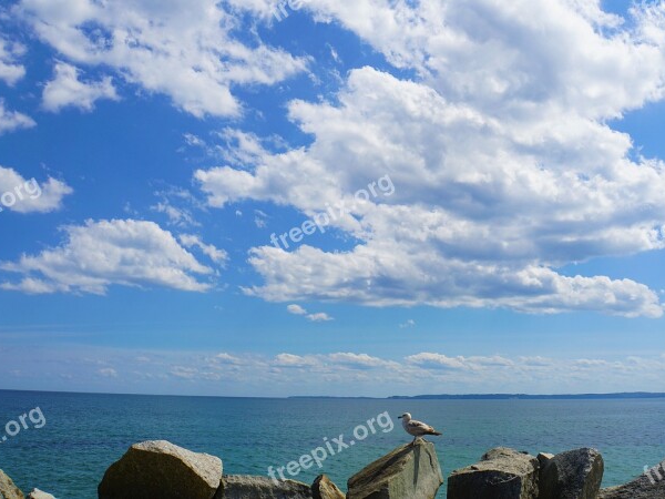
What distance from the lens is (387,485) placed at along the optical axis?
12772 millimetres

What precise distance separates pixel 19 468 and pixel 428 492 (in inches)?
1215

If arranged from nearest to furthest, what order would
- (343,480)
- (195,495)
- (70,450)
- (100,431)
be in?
(195,495)
(343,480)
(70,450)
(100,431)

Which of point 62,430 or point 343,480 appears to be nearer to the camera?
point 343,480

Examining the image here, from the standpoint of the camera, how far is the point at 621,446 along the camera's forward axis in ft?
175

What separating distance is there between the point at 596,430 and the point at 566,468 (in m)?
70.9

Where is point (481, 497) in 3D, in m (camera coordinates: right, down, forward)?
(2.88, 4.78, 12.74)

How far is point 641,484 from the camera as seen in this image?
14119 millimetres

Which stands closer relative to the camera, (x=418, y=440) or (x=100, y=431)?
(x=418, y=440)

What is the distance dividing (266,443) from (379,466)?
45393 millimetres

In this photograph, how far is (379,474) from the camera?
13.6m

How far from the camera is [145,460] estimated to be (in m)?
12.7

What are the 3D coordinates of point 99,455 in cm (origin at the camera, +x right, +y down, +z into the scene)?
(-1526, 1349, 4431)

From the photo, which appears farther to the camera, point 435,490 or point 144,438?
point 144,438

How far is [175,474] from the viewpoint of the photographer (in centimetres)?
1257

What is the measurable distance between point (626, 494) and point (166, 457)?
9633 millimetres

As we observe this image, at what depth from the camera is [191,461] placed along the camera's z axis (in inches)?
498

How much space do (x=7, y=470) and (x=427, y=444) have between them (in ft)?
100

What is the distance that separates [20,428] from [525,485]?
68401 millimetres

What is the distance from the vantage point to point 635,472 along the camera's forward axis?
113 ft

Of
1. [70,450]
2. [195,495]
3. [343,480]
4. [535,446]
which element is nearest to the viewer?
[195,495]

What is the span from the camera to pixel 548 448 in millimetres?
53853

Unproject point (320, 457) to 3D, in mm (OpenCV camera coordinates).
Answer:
(-708, 13048, 41868)
